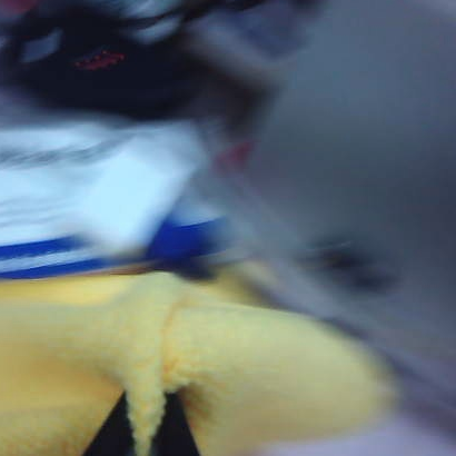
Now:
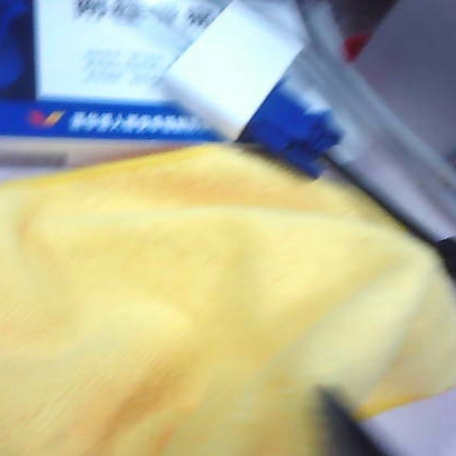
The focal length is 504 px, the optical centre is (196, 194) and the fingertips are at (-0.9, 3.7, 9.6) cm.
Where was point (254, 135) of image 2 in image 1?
[157, 251]
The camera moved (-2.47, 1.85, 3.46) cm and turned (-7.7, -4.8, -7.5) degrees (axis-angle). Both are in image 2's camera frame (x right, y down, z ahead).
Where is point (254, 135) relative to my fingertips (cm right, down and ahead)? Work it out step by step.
Same point in image 1: (157, 251)
Lens distortion: small
Corrected for the turn = (157, 251) rotated by (7.7, 4.8, 7.5) degrees = (197, 180)
Disparity in x = 197 - 254 = -57 px
Pixels from centre = 197 - 196 = 1 px
Depth = (focal length * move right - pixels from centre * move ahead) / disparity = (504 * (-2.47) - 1 * 3.46) / (-57) = (-1244.88 - 3.46) / (-57) = -1248.34 / (-57) = 21.9 cm
Right of the camera = (x - centre x) * depth / focal length = (254 - 196) * 21.9 / 504 = 2.5 cm
Down from the camera = (y - centre y) * depth / focal length = (135 - 194) * 21.9 / 504 = -2.6 cm
Offset = (right, down, depth) - fingertips = (2.5, -2.6, 21.9) - (-0.9, 3.7, 9.6) = (3.4, -6.3, 12.3) cm
If I closed now, would that point be between the fingertips? no
